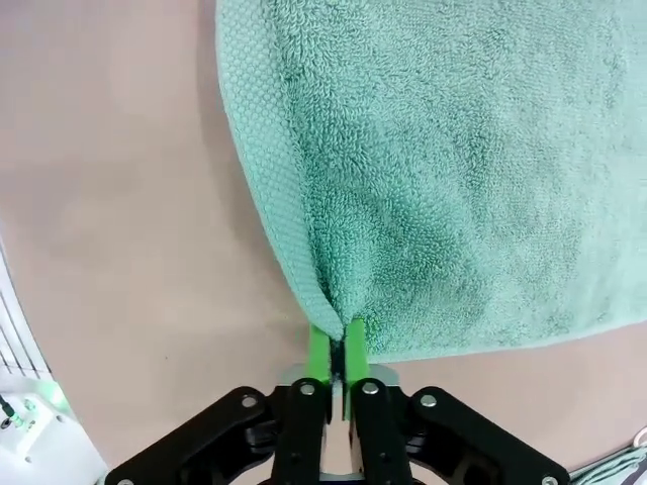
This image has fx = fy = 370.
depth of point [418, 172] (meters): 0.129
point [472, 30] depth estimate (meters): 0.112
distance between point [472, 30] and point [373, 447] (meters): 0.141
point [482, 318] distance to camera (meters): 0.155
deeper of point [421, 367] and point [105, 57]: point [421, 367]
